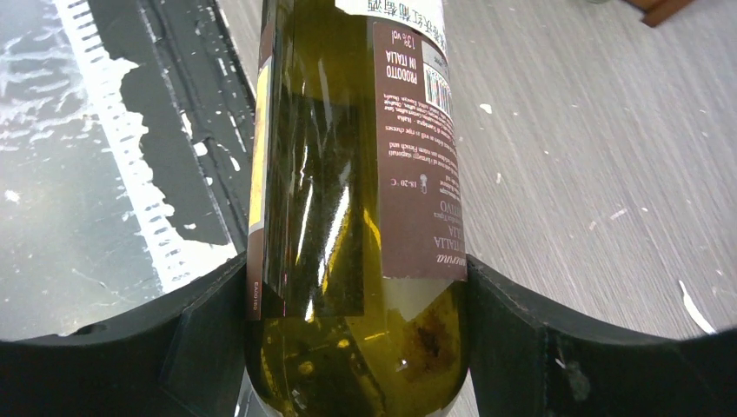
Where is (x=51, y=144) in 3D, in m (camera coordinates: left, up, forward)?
(0.276, 0.061, 0.328)

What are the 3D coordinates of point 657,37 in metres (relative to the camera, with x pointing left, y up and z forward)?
(-0.275, 0.164, 0.348)

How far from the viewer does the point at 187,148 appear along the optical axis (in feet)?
1.089

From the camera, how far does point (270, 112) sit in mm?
116

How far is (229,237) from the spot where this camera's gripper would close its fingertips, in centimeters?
21.3

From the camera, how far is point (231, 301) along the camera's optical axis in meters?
0.109

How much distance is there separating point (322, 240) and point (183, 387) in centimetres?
4.5

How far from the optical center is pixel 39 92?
33.0cm

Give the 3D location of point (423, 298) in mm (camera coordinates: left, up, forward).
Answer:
(-16, -22, 98)

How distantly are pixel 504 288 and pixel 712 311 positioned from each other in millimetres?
369

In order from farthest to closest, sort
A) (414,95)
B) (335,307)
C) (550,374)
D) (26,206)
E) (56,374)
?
(26,206) → (414,95) → (335,307) → (550,374) → (56,374)

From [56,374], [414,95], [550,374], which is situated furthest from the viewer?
[414,95]

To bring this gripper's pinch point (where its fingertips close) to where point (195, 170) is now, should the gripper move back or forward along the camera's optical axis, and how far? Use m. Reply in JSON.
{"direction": "forward", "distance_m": 0.182}

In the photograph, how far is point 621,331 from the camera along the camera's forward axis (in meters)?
0.071

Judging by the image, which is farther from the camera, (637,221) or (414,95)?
(637,221)

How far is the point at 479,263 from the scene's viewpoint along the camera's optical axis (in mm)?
125

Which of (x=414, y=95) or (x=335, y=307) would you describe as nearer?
(x=335, y=307)

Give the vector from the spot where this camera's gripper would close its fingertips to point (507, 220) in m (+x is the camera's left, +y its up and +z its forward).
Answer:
(-0.131, 0.012, 0.188)

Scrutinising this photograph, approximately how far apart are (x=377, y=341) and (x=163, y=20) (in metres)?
0.371

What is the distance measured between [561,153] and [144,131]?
0.376m

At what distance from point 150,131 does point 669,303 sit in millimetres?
490

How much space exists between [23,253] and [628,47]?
1.888 ft

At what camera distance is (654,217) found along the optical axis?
339mm

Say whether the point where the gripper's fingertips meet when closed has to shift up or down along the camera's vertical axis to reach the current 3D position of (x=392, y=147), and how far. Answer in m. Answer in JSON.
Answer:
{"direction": "up", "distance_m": 0.036}

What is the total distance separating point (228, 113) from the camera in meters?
0.336

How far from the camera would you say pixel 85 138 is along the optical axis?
1.081 ft

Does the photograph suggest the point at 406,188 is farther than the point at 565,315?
Yes
